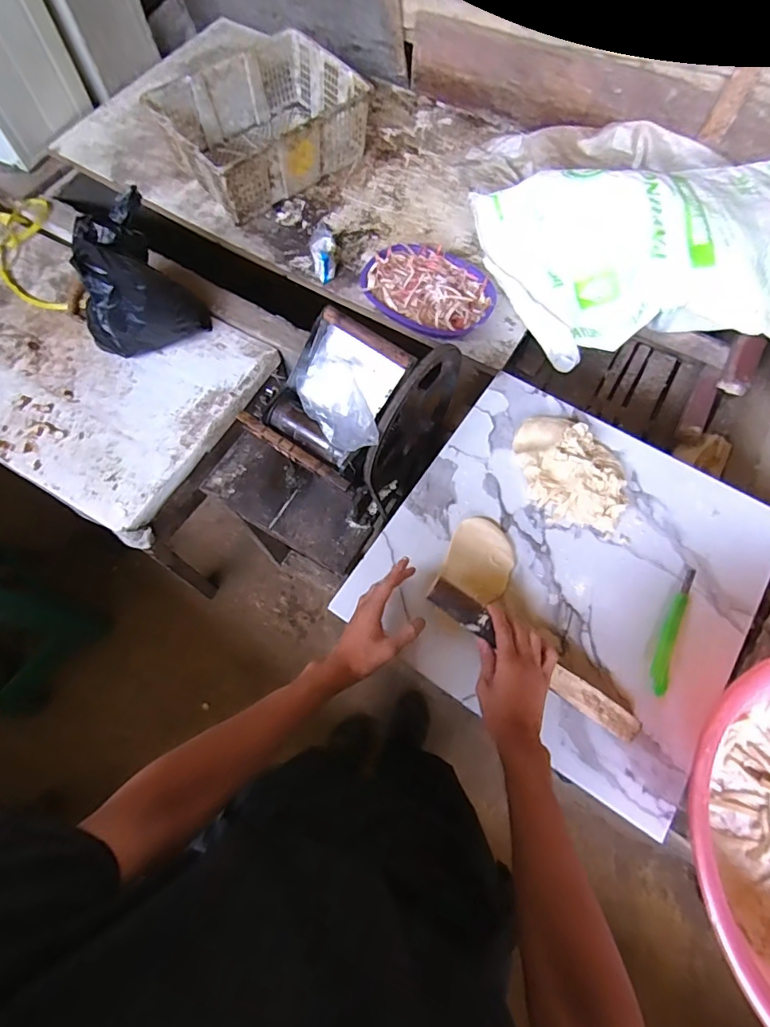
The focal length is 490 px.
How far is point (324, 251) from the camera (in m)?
1.17
